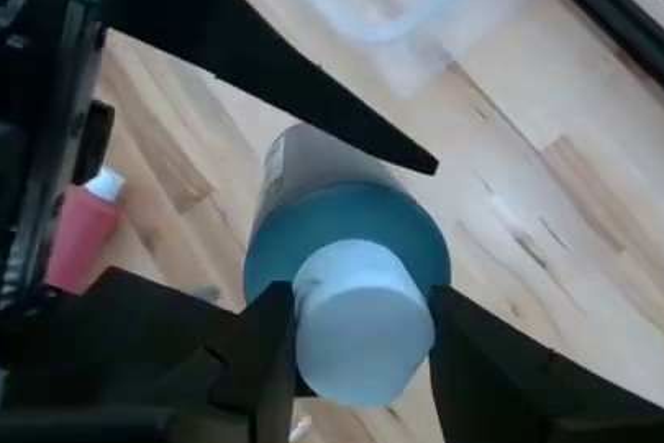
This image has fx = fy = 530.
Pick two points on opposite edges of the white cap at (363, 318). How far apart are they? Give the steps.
True size ≈ 3.3 cm
Opposite edges: (361, 239), (367, 403)
Size in the image = √((367 − 361)² + (403 − 239)²) = 164 px
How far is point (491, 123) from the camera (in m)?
0.414
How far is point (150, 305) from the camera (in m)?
0.143
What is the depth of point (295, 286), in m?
0.108
